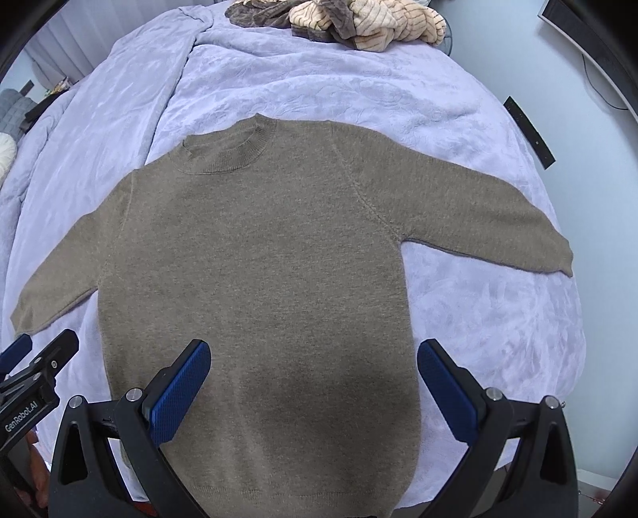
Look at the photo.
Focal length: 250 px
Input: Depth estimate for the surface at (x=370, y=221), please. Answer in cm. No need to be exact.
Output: Roughly 29 centimeters.
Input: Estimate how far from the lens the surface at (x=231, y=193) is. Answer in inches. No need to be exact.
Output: Roughly 12 inches.
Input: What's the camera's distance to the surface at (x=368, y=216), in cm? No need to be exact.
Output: Roughly 29 centimeters.
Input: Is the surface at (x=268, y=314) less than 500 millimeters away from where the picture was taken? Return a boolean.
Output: True
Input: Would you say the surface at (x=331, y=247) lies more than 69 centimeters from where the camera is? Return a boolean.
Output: False
